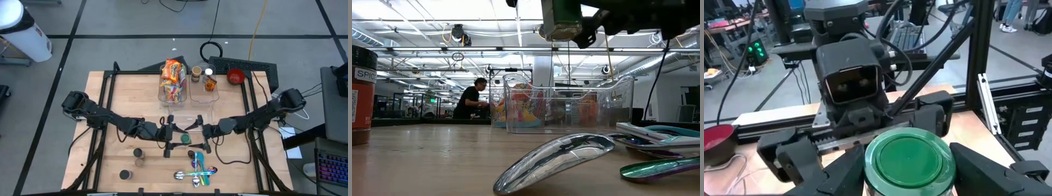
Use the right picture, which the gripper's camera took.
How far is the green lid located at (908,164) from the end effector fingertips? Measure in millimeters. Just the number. 21
